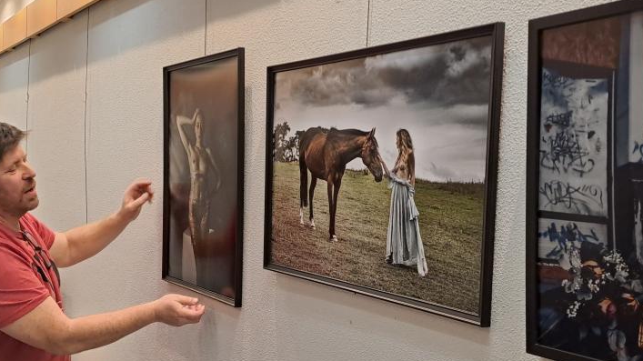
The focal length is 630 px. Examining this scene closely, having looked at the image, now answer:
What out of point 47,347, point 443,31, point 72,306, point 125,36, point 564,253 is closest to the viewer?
point 564,253

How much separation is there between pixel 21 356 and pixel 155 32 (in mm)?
1407

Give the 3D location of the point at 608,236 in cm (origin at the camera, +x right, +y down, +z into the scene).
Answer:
(48, 9, 107)

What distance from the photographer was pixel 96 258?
3.12 meters

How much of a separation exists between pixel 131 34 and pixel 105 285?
1217 mm

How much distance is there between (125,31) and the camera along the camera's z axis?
9.36 feet

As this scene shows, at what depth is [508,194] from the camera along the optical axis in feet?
4.11

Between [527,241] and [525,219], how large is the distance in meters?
0.05

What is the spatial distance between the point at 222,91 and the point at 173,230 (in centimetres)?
64

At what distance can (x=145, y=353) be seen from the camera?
266cm

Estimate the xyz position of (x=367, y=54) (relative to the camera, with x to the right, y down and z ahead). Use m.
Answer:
(0.11, -0.31, 1.56)

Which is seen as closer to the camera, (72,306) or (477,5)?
(477,5)

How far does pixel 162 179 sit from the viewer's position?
251 centimetres

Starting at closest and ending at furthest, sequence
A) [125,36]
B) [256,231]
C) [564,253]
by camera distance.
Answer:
[564,253] < [256,231] < [125,36]

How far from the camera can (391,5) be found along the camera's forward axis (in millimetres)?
1528

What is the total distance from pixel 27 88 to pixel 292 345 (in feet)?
10.3

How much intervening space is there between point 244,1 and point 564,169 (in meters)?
1.30

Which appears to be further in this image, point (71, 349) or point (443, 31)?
point (71, 349)

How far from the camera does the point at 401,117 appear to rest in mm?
1467

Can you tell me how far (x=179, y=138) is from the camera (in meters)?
2.37

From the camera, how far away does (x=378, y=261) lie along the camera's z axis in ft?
5.02

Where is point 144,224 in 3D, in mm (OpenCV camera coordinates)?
(-765, 188, 2671)

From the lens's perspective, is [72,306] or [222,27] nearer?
[222,27]
